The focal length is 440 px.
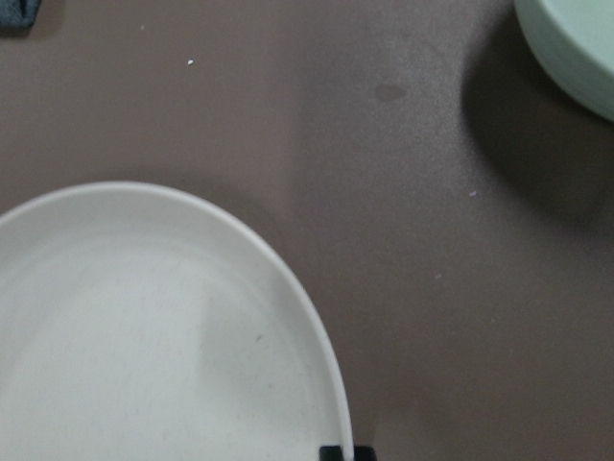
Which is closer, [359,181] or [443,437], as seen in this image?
[443,437]

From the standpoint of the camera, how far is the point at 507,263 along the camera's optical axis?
0.572ft

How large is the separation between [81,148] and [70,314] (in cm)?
8.0

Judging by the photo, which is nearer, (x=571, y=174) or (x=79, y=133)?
(x=571, y=174)

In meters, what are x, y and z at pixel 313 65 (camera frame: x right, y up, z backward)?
(0.002, 0.075, -0.204)

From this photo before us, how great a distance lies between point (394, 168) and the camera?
189 millimetres

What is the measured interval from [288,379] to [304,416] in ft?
0.049

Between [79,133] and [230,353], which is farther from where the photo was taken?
[79,133]

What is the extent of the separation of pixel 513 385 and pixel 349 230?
8.6 centimetres

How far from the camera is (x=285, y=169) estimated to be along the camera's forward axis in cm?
19.7

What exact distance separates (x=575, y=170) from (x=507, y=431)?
0.342 feet

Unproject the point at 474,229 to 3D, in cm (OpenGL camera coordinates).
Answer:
(6.7, 0.0, -17.9)

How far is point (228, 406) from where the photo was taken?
0.178 metres

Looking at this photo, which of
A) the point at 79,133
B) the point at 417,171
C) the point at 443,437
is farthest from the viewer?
the point at 79,133

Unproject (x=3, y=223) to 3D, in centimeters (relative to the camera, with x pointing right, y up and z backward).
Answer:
(-12.8, 0.2, -18.6)

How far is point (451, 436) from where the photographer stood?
0.545 ft

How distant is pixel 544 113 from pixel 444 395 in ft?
0.394

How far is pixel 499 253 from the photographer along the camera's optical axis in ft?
0.576

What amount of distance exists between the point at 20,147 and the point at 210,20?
114mm

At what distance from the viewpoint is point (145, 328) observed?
19.0 centimetres

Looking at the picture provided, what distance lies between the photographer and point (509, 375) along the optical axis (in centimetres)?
16.7

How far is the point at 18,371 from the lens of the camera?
195mm

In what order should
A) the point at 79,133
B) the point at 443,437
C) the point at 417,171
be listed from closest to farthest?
the point at 443,437 < the point at 417,171 < the point at 79,133
